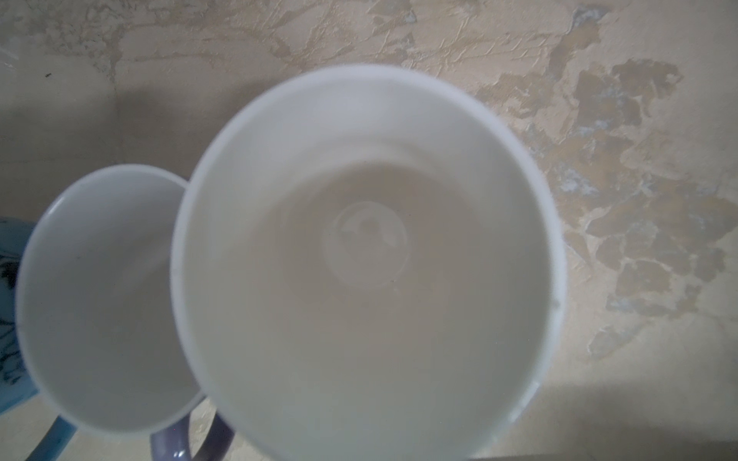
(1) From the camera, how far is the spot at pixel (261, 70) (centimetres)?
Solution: 18.5
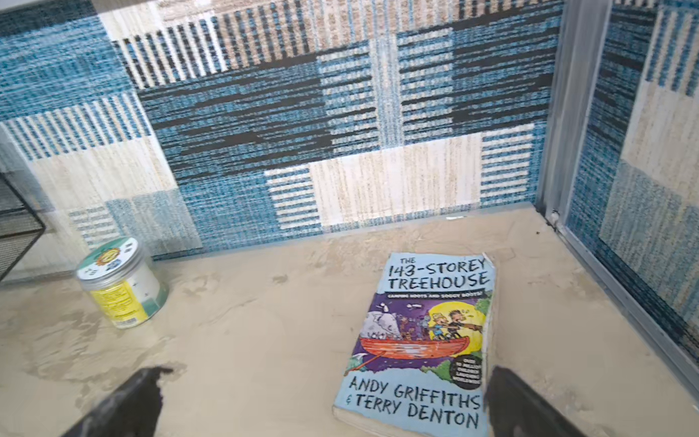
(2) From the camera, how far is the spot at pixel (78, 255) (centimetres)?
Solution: 57.0
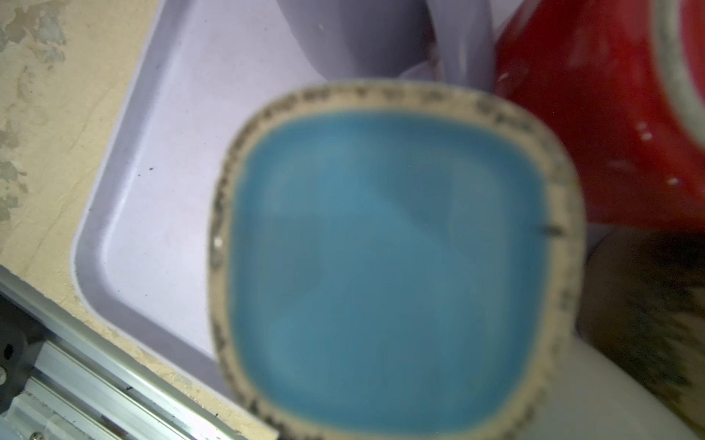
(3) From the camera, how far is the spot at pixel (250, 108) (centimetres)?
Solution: 13.7
